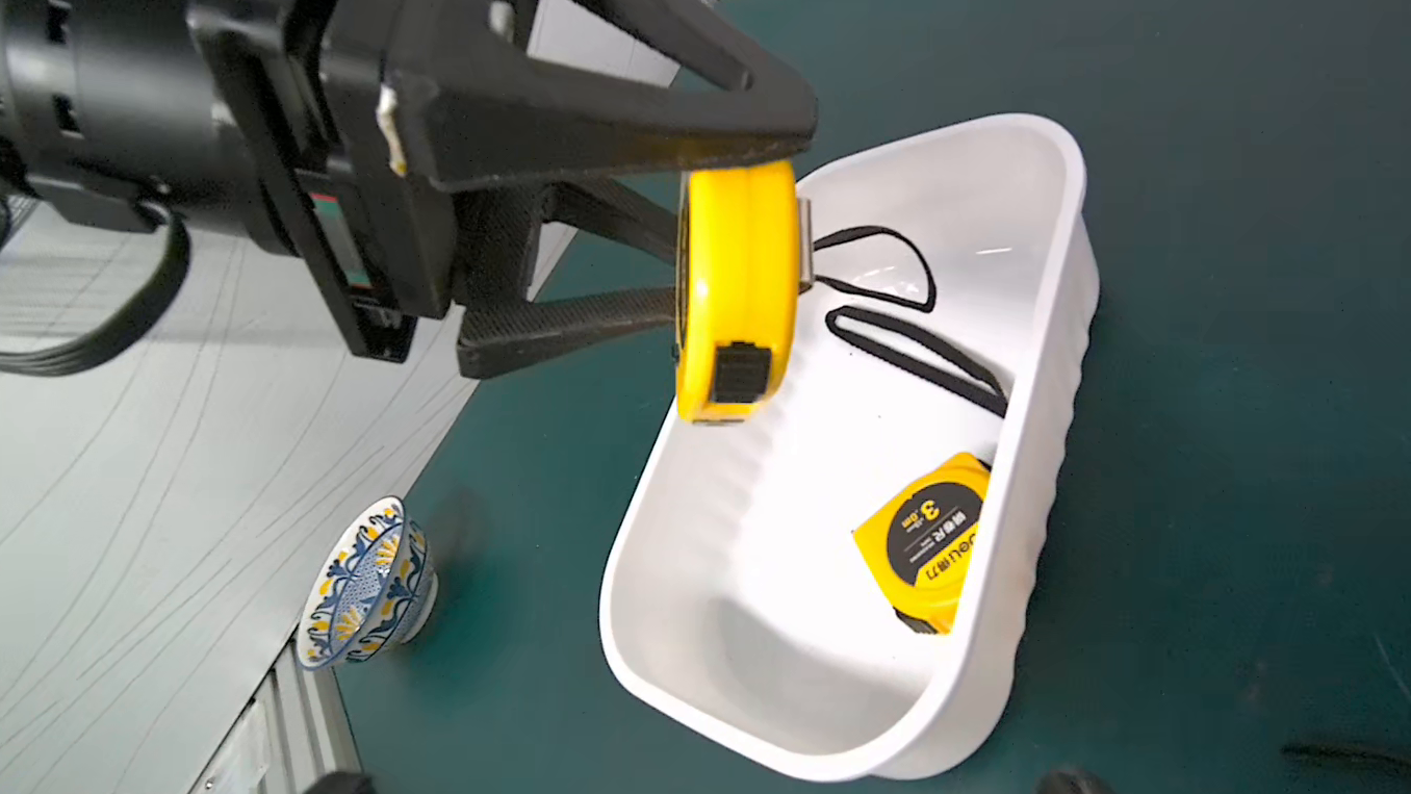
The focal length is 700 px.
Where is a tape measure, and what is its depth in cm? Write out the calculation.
Location: (741, 256)
Edge pixels: (677, 291), (801, 291)
Size in pixels = 801 - 677 = 124 px
Real size: about 2.5 cm
Depth = focal length * real size / size in pixels = 700 * 2.5 / 124 = 14.1 cm
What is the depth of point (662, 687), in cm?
26.8
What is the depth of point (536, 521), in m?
0.482
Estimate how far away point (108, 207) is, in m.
0.141
